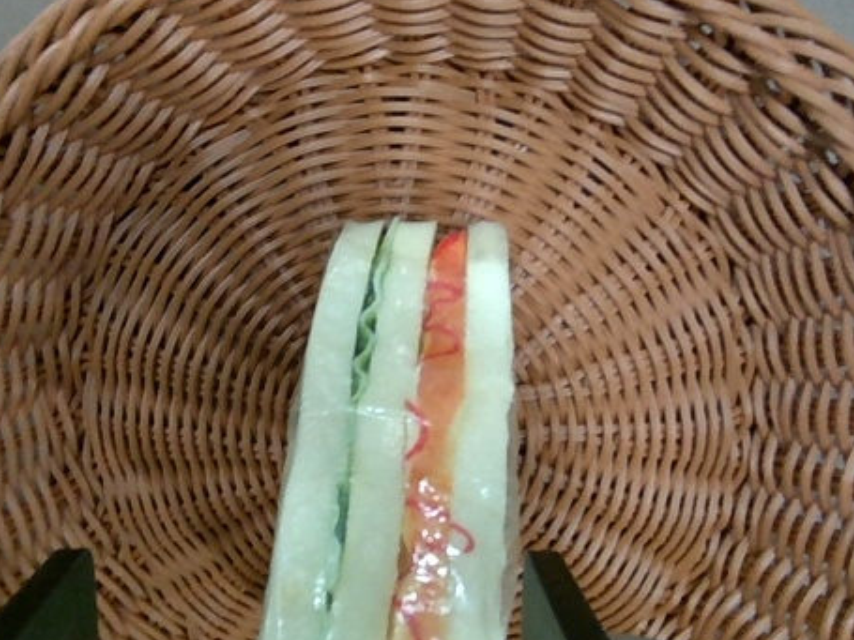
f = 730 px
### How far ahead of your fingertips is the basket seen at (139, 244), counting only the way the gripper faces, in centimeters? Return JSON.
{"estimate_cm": 8.0}

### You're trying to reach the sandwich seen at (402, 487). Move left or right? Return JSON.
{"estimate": "right"}

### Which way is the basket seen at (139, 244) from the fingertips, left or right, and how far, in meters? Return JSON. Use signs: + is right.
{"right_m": -0.060}

